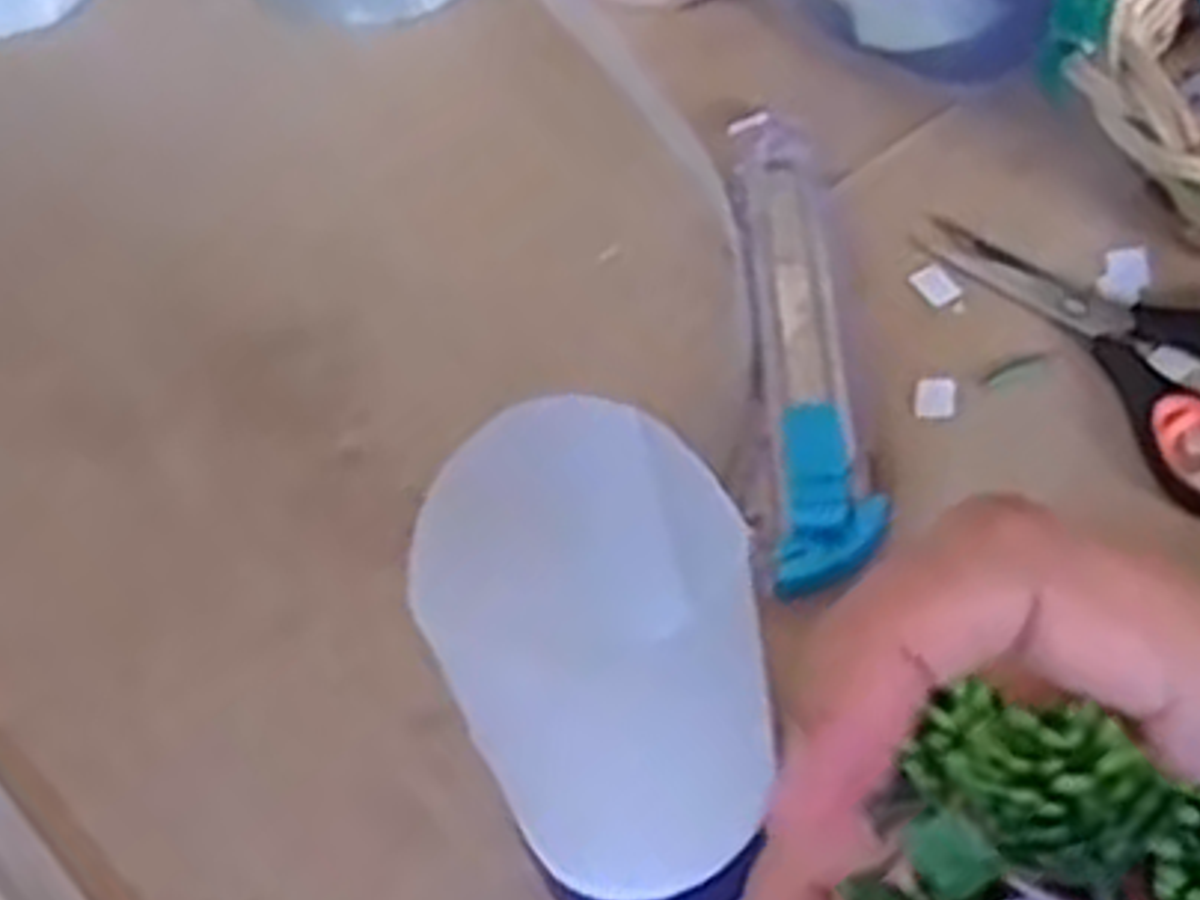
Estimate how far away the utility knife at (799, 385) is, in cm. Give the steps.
Edges: (777, 115), (824, 595)
Real span across the line of sight ≈ 11.8 cm
Span in pixels = √((824 − 777)² + (595 − 115)²) = 482 px
Focal length ≈ 1830 px
Distance from the camera = focal length × real span ÷ span in pixels = 1830 × 11.8 ÷ 482 = 44.8 cm
